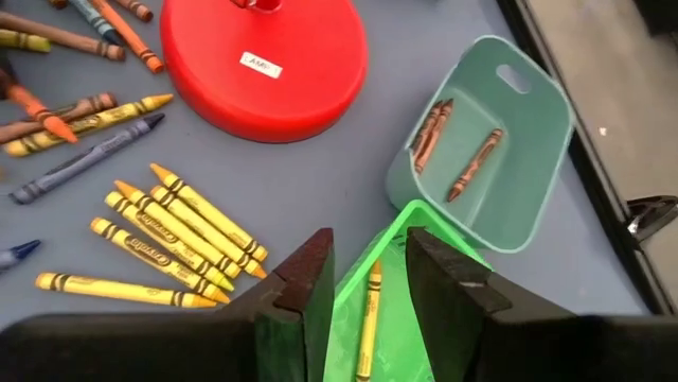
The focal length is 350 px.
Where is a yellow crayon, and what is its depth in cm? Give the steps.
Position in the image: (173, 181)
Edge pixels: (151, 164), (265, 258)
Apparent span = sqrt((265 - 151)^2 + (258 - 164)^2) = 148 px
True span ≈ 9.2 cm
Depth = focal length * true span / apparent span = 350 * 9.2 / 148 = 21.8 cm
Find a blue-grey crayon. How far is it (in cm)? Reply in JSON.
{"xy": [74, 166], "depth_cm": 20.0}
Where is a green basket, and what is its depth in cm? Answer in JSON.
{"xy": [400, 360], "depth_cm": 24.2}
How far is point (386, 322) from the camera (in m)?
0.245
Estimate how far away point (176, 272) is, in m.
0.204
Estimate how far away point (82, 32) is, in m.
0.223
